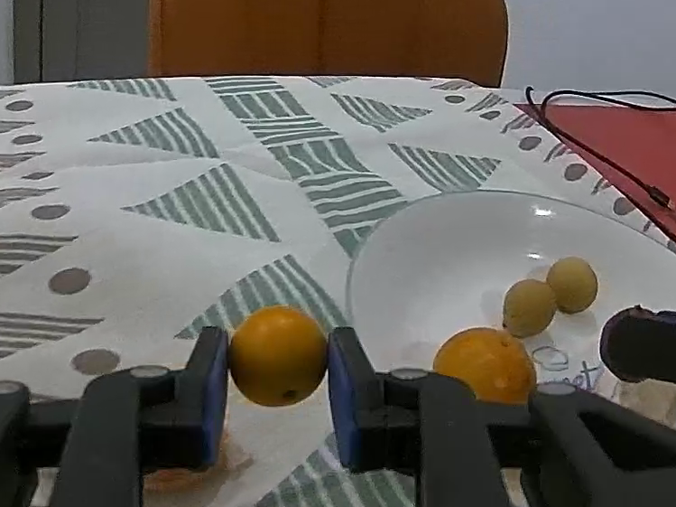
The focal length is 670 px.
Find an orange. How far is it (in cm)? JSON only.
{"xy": [276, 349], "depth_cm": 13.8}
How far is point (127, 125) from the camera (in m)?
0.423
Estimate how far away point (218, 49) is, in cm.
68.0
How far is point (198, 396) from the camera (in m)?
0.105
